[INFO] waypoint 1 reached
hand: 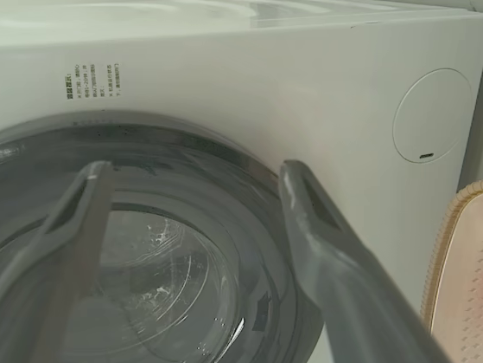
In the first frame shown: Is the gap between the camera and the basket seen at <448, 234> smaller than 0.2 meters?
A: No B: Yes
A
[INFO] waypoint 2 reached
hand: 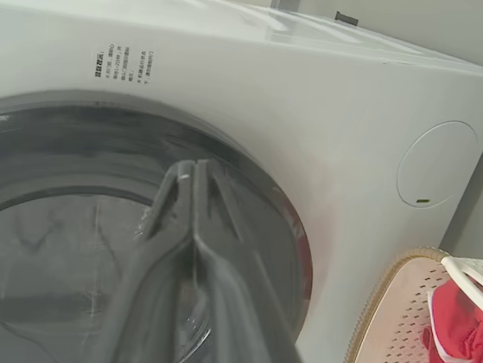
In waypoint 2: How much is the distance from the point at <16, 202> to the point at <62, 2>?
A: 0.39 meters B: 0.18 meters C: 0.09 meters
B
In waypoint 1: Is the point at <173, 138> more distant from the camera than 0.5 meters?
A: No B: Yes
A
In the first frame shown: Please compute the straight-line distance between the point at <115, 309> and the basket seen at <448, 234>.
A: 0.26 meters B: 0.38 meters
B
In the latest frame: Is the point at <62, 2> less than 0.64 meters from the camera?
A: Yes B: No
A
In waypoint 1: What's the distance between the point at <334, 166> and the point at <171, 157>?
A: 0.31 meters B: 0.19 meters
B
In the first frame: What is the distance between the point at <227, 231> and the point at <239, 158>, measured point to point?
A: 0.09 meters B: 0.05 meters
A
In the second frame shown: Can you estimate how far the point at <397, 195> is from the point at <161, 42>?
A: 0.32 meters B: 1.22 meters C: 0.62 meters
A
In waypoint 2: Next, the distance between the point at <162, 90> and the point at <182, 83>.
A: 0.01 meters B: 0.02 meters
B
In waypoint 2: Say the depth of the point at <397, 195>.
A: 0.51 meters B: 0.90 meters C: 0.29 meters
A
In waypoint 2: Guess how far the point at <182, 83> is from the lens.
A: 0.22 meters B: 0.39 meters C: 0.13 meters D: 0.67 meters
B
